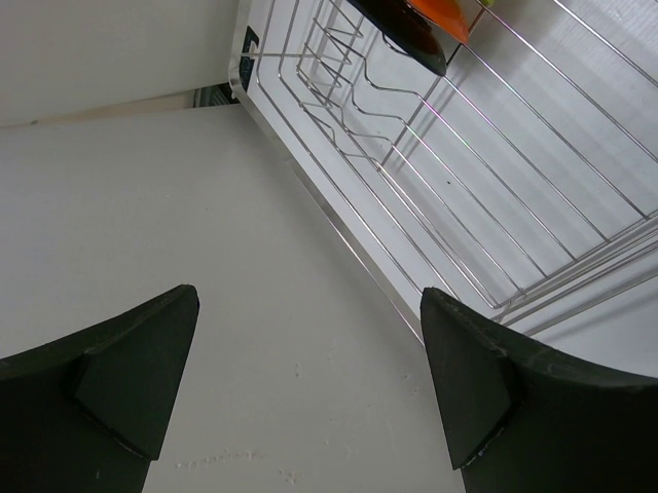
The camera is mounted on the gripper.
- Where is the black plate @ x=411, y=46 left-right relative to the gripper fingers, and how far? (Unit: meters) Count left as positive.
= -0.066
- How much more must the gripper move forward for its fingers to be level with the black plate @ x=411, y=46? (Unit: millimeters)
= 201
